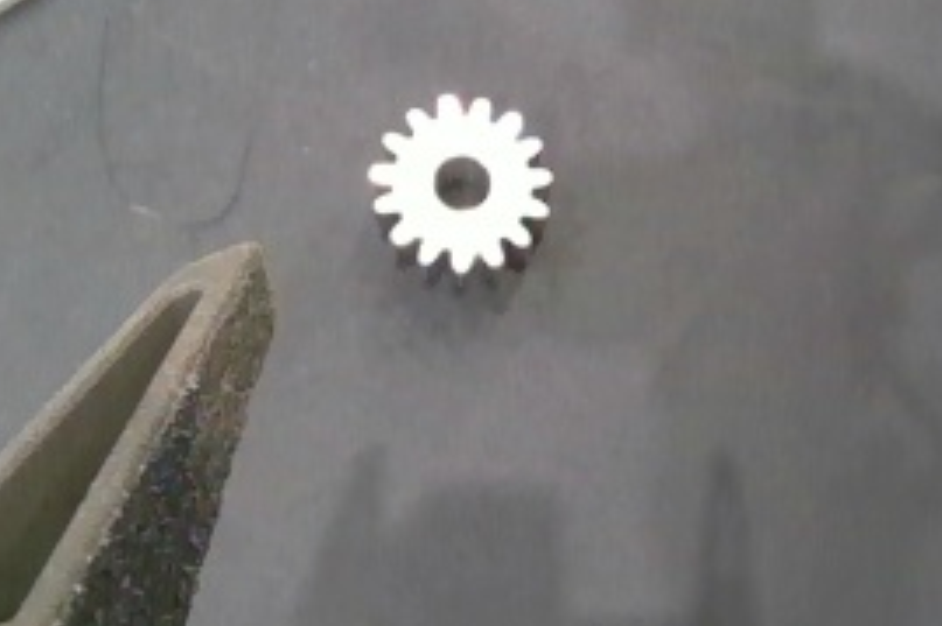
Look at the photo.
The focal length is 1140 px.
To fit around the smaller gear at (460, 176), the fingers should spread 4.6 centimeters.
